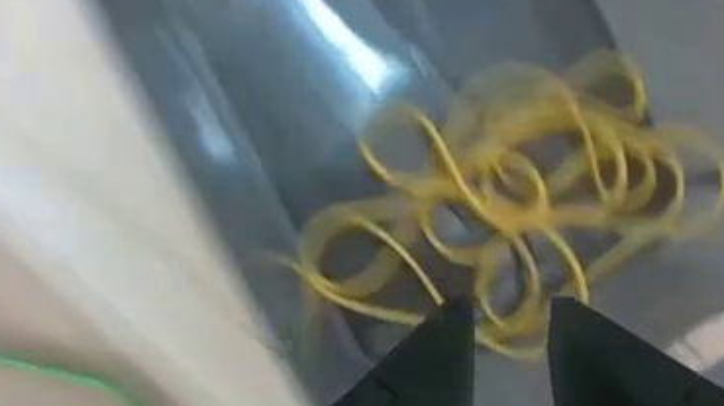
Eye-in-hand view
How much distance separates the camera from the surface at 717,314, in centimeters? Use a full sentence. In camera coordinates, the surface at 717,314 has a depth of 20.3 cm.
Could you estimate how far the surface at 93,161 is from the camera, in centimeters? Use a full sentence. From the lens, the surface at 93,161 is about 19.4 cm away.
So how far is the surface at 513,189 from the surface at 530,320, in centimeters? Use a full sentence. The surface at 513,189 and the surface at 530,320 sit about 4.2 cm from each other.
